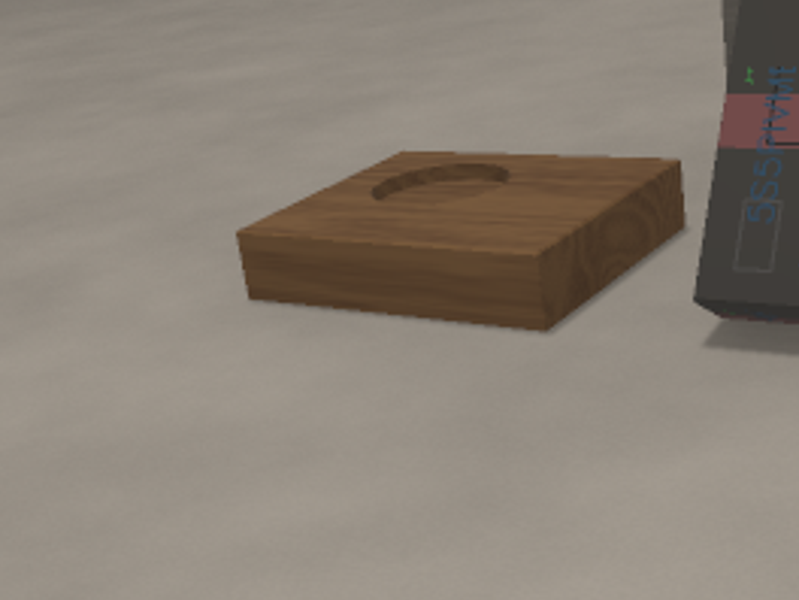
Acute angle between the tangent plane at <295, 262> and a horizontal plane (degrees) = 90
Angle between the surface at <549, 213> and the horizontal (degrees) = 0
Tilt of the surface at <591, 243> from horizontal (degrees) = 90
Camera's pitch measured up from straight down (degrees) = 71
